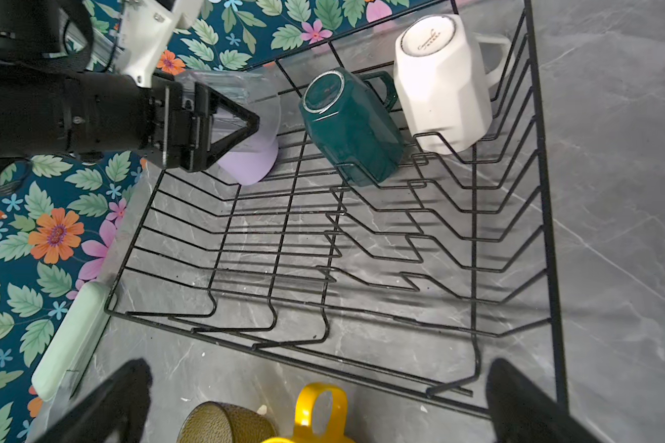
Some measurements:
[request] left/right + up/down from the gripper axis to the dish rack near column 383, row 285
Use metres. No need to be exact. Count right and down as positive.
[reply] (0.07, 0.15)
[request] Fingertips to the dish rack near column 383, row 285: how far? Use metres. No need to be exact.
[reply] 0.25
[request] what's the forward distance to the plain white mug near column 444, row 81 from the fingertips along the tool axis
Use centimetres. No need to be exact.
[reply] 23
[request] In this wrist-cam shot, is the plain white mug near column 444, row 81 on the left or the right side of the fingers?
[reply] right
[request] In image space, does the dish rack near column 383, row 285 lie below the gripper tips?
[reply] no
